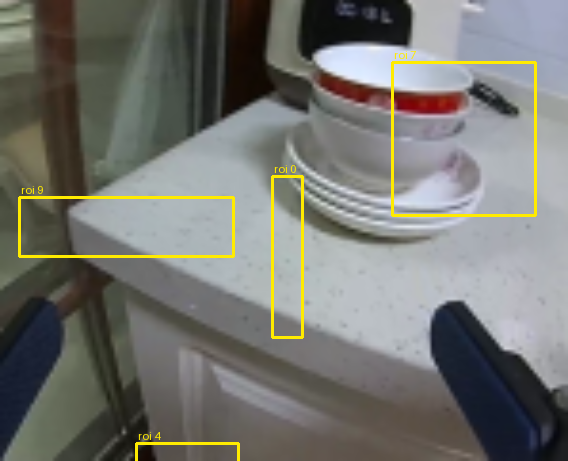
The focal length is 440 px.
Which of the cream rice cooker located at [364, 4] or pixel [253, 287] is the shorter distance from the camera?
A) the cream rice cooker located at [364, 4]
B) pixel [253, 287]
B) pixel [253, 287]

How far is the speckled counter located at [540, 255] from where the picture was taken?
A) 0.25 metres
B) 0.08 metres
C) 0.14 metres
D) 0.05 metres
A) 0.25 metres

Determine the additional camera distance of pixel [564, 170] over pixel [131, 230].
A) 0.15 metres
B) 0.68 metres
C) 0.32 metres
A) 0.15 metres

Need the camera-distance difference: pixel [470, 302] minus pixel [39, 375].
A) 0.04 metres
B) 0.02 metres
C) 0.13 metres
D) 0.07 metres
C) 0.13 metres

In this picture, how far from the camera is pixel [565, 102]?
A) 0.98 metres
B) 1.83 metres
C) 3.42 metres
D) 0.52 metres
D) 0.52 metres

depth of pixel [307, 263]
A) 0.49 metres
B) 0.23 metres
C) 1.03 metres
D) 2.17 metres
B) 0.23 metres

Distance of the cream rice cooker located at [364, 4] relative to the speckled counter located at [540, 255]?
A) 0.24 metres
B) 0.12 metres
A) 0.24 metres

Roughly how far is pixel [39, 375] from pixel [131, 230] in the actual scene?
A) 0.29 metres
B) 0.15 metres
B) 0.15 metres

